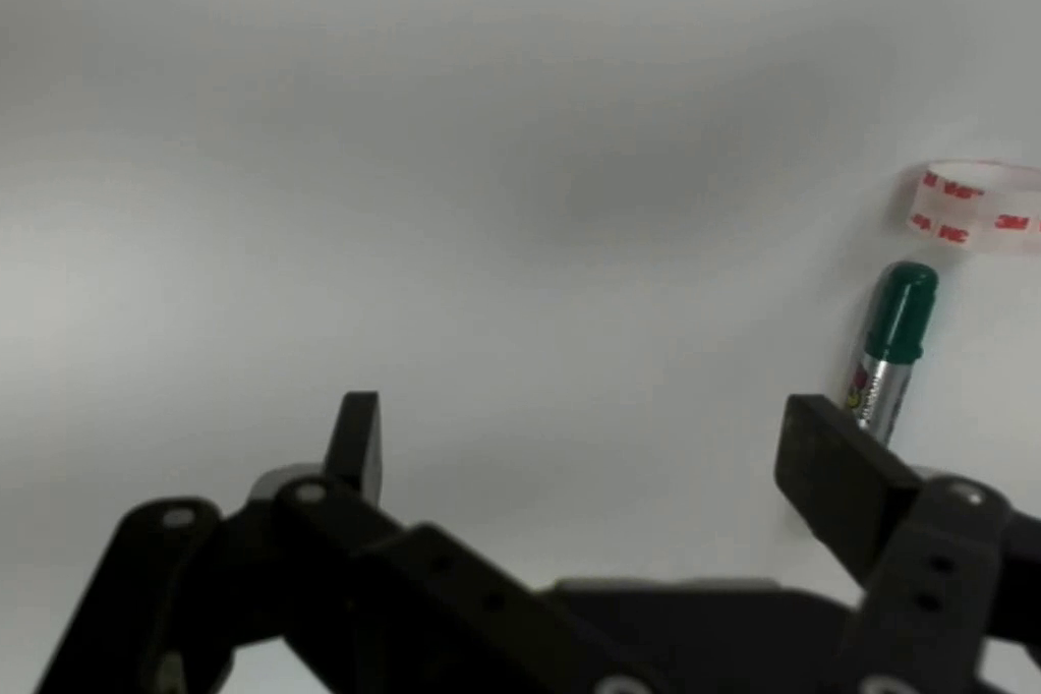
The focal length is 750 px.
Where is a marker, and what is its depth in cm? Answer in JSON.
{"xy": [881, 377], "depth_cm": 27.3}
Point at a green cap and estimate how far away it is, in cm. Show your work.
Position in the image: (904, 305)
Edges: (891, 361), (912, 262)
Apparent span = sqrt((912 - 891)**2 + (361 - 262)**2) = 101 px
Real span ~ 3.6 cm
Distance from the camera = focal length * real span / apparent span = 750 * 3.6 / 101 = 26.7 cm
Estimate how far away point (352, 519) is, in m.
0.108
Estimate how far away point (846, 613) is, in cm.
9.1
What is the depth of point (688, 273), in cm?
28.6
